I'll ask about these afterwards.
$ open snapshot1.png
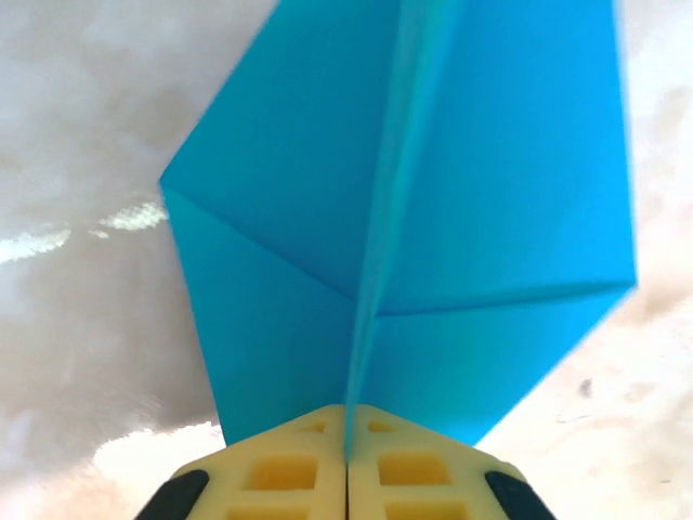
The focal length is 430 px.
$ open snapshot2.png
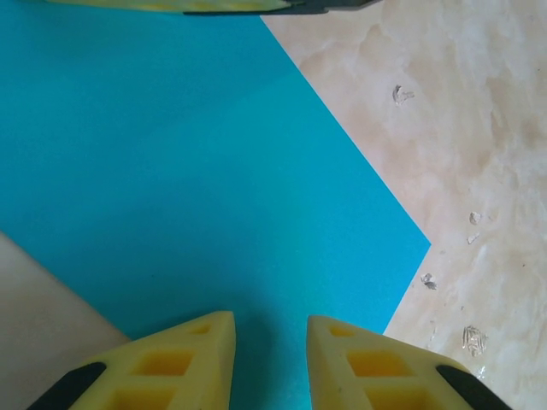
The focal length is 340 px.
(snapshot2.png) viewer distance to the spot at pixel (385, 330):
12.7 centimetres
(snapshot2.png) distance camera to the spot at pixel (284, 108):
11.2 centimetres
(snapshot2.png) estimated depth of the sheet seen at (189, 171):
9.4 centimetres
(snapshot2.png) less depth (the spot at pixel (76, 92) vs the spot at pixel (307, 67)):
The spot at pixel (76, 92)
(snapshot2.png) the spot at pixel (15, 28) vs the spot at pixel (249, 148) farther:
The spot at pixel (249, 148)
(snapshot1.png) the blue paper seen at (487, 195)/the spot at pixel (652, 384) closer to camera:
The blue paper seen at (487, 195)
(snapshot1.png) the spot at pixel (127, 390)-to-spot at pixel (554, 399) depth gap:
3.0 centimetres
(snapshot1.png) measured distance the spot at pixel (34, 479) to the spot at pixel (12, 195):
6.3 centimetres
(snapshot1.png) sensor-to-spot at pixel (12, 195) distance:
8.2 centimetres
